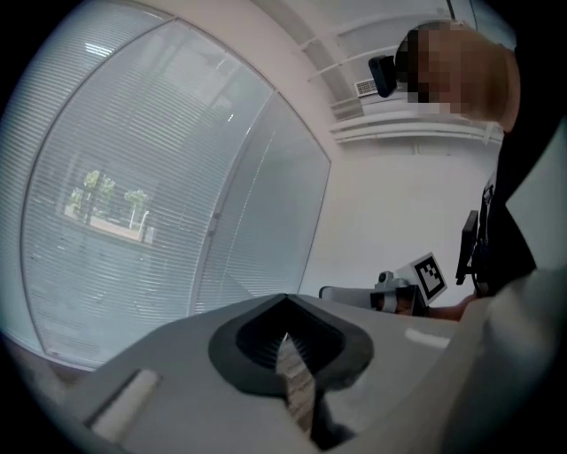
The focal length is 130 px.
Estimate the distance from the camera to the spot at pixel (x=338, y=149). [meters] No need to be exact. Number only.
Answer: 1.8
I'm checking: the spot at pixel (x=171, y=298) further than 0.36 m from the camera?
Answer: Yes
Of the spot at pixel (x=347, y=145) and the spot at pixel (x=322, y=125), which one is farther from the camera?
Answer: spot at pixel (x=347, y=145)
Given 0.8 m, is the spot at pixel (x=301, y=259) nearer the camera than that?
Answer: No
Is it the spot at pixel (x=397, y=200) or the spot at pixel (x=252, y=209) that's closer to the camera?
Answer: spot at pixel (x=252, y=209)
